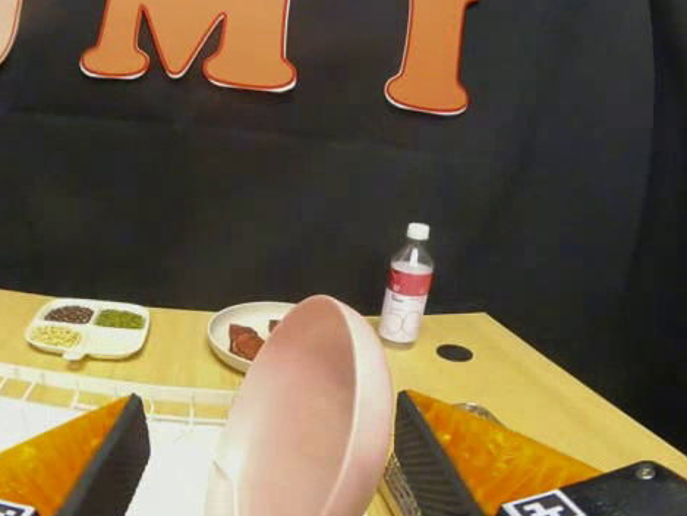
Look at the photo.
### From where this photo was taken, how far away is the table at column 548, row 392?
Looks like 547 millimetres.

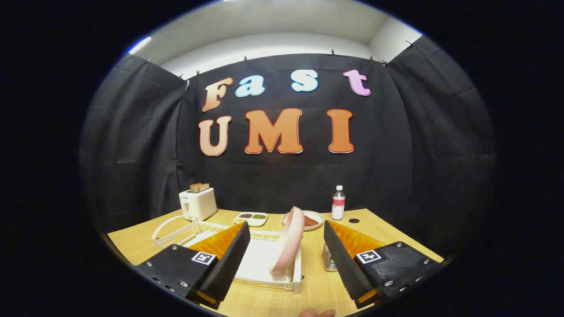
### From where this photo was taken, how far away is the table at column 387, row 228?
Looks like 425 millimetres.

